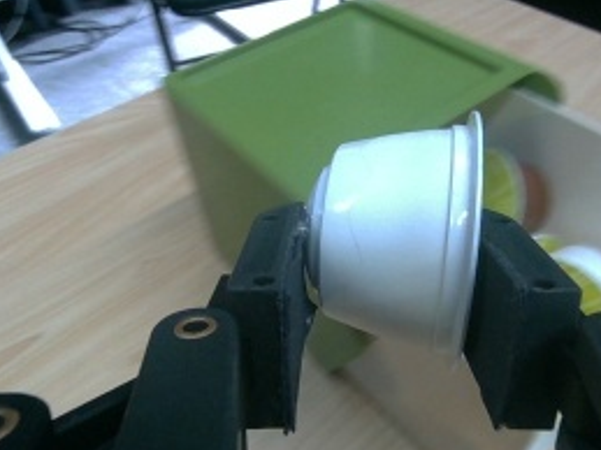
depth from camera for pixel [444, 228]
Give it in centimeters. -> Approximately 8.7 cm.
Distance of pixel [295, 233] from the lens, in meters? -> Approximately 0.095 m.
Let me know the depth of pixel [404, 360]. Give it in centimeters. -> Approximately 20.6 cm.
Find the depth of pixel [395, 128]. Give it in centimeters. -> Approximately 21.1 cm.
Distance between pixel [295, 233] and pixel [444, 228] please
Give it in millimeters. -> Approximately 27 mm.
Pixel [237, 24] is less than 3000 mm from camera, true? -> Yes.
